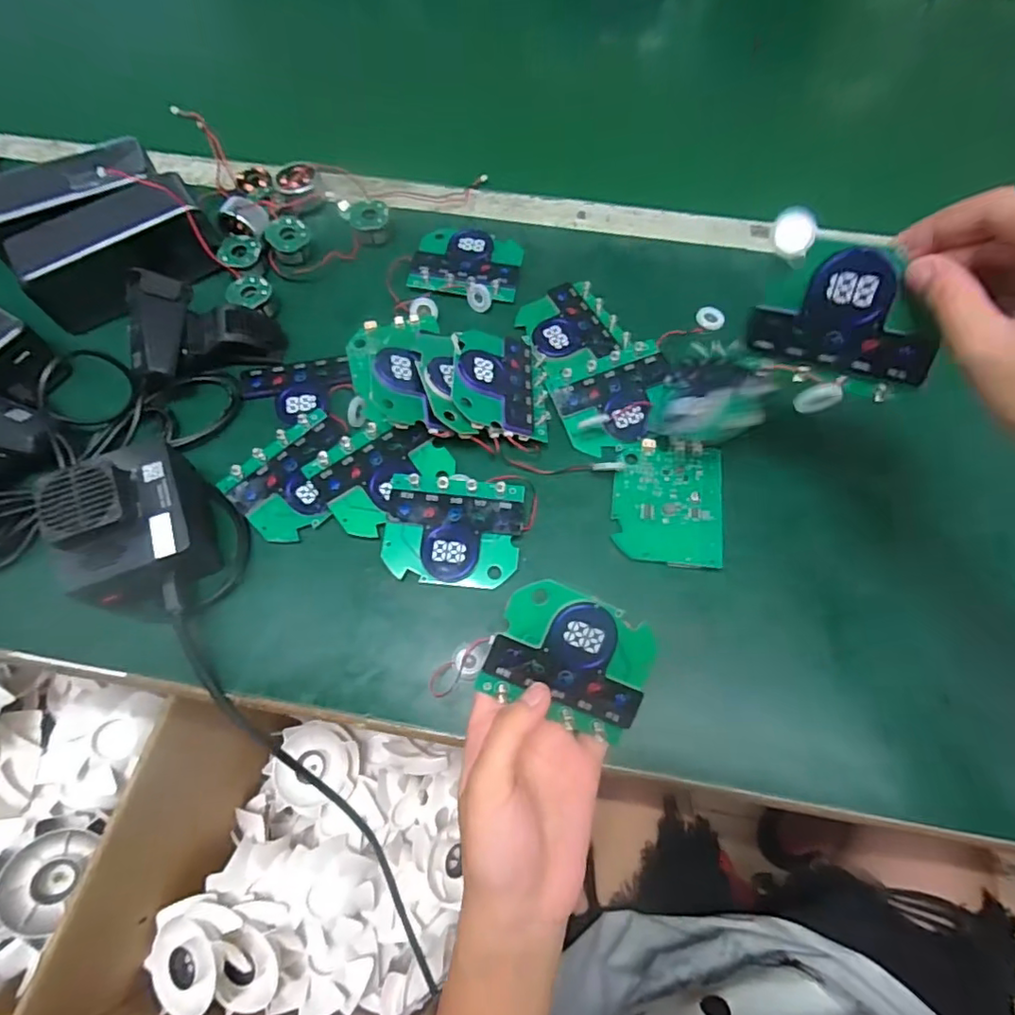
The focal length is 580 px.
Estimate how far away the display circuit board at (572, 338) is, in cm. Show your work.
Edges: (539, 297), (588, 374)
Real size: about 6.6 cm
Size in the image = sqrt((588 - 539)^2 + (374 - 297)^2) = 91 px
Depth = focal length * real size / size in the image = 580 * 6.6 / 91 = 42.1 cm
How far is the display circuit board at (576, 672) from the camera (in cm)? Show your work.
Edges: (495, 635), (644, 695)
Real size: about 8.3 cm
Size in the image = sqrt((644 - 495)^2 + (695 - 635)^2) = 161 px
Depth = focal length * real size / size in the image = 580 * 8.3 / 161 = 29.9 cm
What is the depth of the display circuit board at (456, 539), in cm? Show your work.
Edges: (383, 527), (529, 527)
Real size: about 9.0 cm
Size in the image = 529 - 383 = 146 px
Depth = focal length * real size / size in the image = 580 * 9.0 / 146 = 35.8 cm
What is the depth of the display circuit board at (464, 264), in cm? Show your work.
Edges: (412, 256), (520, 271)
Real size: about 8.5 cm
Size in the image = sqrt((520 - 412)^2 + (271 - 256)^2) = 109 px
Depth = focal length * real size / size in the image = 580 * 8.5 / 109 = 45.2 cm
